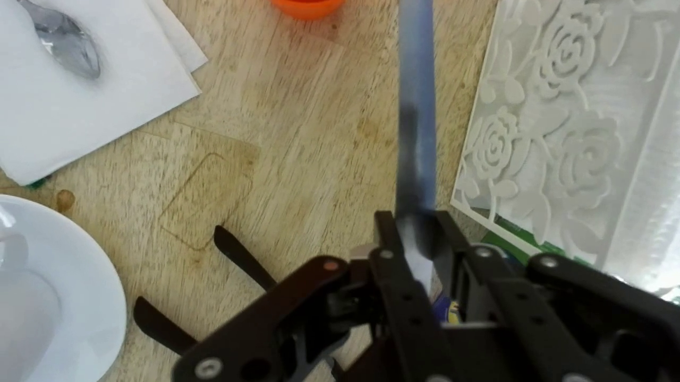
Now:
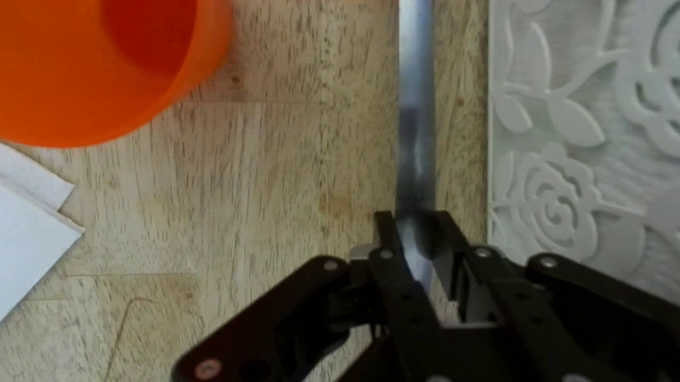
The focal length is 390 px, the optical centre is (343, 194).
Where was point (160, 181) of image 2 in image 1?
[263, 75]
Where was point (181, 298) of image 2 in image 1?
[244, 162]
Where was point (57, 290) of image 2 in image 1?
[163, 130]
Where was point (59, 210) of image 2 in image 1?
[192, 73]
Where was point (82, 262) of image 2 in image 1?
[188, 115]
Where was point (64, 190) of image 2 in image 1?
[200, 61]
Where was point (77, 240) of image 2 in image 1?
[193, 97]
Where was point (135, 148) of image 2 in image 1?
[257, 49]
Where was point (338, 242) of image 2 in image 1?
[361, 155]
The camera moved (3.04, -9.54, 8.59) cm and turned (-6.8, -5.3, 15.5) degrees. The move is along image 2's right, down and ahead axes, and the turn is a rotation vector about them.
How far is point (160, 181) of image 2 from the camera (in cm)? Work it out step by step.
Same point in image 1: (263, 75)
Lens distortion: small
Without the rotation = (263, 75) rotated by (6.8, 5.3, -15.5) degrees = (261, 48)
Parallax in y = 48 - 181 = -133 px
Pixels from centre = 48 - 194 = -146 px
Depth = (focal length * move down - pixels from centre * move ahead) / parallax = (390 * (-9.54) - (-146) * 8.59) / (-133) = (-3720.6 - (-1254.14)) / (-133) = -2466.46 / (-133) = 18.5 cm
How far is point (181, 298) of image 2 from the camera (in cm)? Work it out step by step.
Same point in image 1: (244, 162)
Lens distortion: small
Without the rotation = (244, 162) rotated by (6.8, 5.3, -15.5) degrees = (269, 139)
Parallax in y = 139 - 298 = -159 px
Pixels from centre = 139 - 194 = -55 px
Depth = (focal length * move down - pixels from centre * move ahead) / parallax = (390 * (-9.54) - (-55) * 8.59) / (-159) = (-3720.6 - (-472.45)) / (-159) = -3248.15 / (-159) = 20.4 cm
